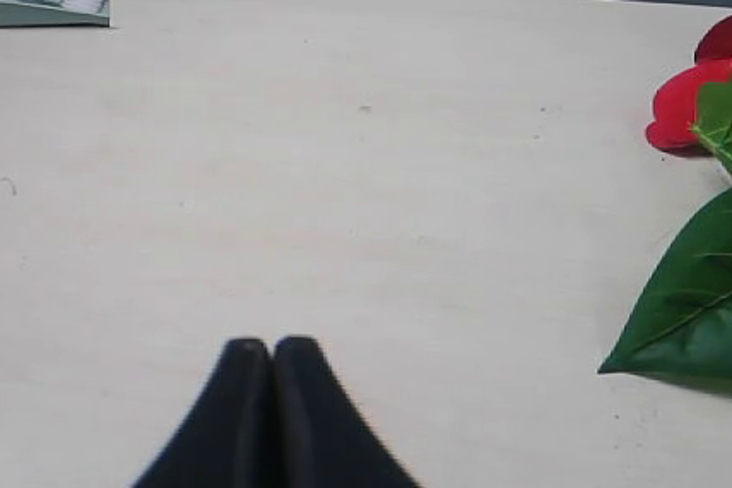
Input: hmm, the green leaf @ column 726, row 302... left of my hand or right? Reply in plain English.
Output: To center on the green leaf @ column 726, row 302, the arm must translate right.
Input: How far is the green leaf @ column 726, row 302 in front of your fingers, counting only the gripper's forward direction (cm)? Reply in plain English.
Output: The approach-axis offset between the TCP and the green leaf @ column 726, row 302 is 19.5 cm.
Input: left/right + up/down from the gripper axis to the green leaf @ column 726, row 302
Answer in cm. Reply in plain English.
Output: The alignment correction needed for the green leaf @ column 726, row 302 in the tool frame is 18.1 cm to the right and 9.1 cm down.
